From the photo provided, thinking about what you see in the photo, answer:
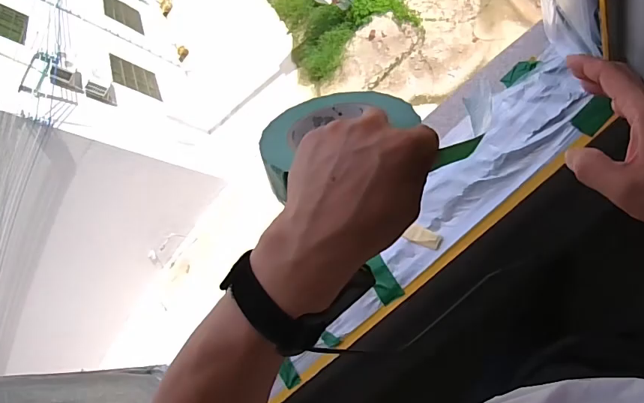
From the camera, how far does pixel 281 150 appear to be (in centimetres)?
35.8

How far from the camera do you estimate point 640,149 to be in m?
0.228

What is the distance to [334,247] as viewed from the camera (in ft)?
0.872

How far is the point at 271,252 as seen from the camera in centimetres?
27.5

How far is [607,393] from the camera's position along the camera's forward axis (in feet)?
1.025

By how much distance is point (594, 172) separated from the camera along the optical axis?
9.67 inches
